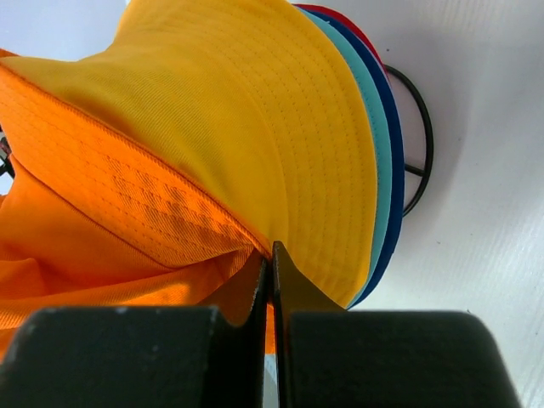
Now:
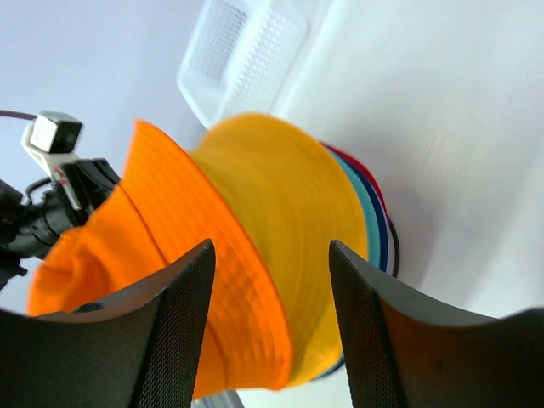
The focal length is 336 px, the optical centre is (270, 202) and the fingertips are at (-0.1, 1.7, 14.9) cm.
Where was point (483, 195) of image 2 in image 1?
out of view
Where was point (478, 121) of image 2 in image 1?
out of view
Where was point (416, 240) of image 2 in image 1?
[446, 108]
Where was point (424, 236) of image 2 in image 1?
[455, 99]
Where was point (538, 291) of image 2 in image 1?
out of view
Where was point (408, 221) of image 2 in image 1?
[431, 76]
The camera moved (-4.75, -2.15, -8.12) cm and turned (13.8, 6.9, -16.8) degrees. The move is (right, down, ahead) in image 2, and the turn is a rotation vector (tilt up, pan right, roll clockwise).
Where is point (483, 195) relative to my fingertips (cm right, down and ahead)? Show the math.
Match in image 1: out of view, so can't triangulate
Depth by eye ≈ 28.7 cm
Right of the camera ≈ 18.7 cm
Down from the camera ≈ -0.5 cm
Offset = (right, down, depth) - fingertips = (18.7, -0.5, 28.7) - (-0.1, 1.7, 14.9) = (18.8, -2.2, 13.8) cm
Between the fingers? no
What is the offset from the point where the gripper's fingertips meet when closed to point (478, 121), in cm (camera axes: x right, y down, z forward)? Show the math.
Match in image 1: out of view, so can't triangulate
Depth by eye ≈ 30.5 cm
Right of the camera ≈ 19.4 cm
Down from the camera ≈ -7.5 cm
Offset = (right, down, depth) - fingertips = (19.4, -7.5, 30.5) - (-0.1, 1.7, 14.9) = (19.5, -9.2, 15.6) cm
Between the fingers? no
